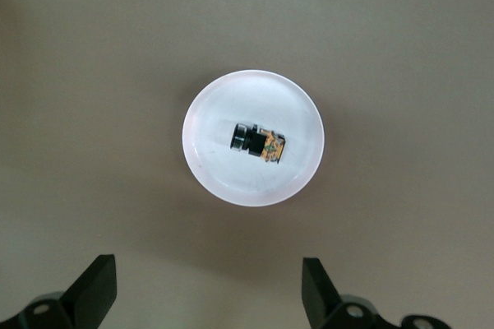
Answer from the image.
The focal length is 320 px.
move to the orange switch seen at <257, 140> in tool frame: 4.4 cm right, then 4.3 cm up, then 24.3 cm forward.
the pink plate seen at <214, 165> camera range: 44.7 cm.
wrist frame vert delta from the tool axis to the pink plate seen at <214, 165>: 0.4 cm up.
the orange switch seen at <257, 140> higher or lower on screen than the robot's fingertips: Higher.
